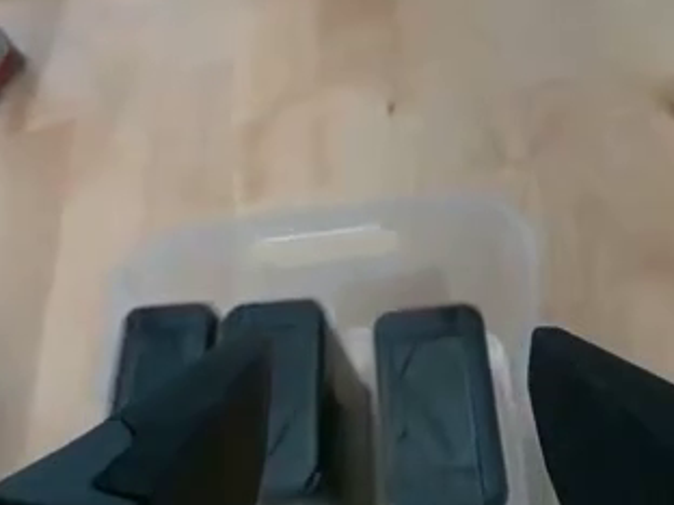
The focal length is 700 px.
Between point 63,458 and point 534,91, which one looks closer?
point 63,458

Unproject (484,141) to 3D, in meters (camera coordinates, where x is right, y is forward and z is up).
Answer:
(0.069, 0.329, 0.052)

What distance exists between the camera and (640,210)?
295 millimetres

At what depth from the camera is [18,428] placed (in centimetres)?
30.6

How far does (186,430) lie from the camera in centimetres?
7.3

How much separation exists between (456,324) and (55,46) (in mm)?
349

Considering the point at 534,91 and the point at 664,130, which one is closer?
the point at 664,130

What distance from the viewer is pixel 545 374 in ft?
0.33

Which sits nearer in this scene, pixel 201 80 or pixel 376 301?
pixel 376 301

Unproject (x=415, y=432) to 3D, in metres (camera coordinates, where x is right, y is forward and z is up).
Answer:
(0.020, 0.182, -0.047)

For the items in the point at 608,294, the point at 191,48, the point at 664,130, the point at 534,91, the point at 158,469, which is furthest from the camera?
the point at 191,48

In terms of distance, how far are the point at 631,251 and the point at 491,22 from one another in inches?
5.86

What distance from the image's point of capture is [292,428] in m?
0.19

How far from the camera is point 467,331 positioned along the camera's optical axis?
19.4 cm

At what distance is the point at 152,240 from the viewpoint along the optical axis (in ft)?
1.12

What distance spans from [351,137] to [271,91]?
5.8 centimetres

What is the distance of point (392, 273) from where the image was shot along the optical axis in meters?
0.30

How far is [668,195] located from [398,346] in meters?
0.17

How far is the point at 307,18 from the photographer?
39.5 cm

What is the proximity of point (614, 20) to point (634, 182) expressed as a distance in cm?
9.8

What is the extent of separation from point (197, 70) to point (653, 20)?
0.24 metres

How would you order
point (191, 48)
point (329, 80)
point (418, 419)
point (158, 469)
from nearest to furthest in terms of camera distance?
1. point (158, 469)
2. point (418, 419)
3. point (329, 80)
4. point (191, 48)

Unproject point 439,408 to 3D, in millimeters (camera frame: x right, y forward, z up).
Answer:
(27, 184, -41)
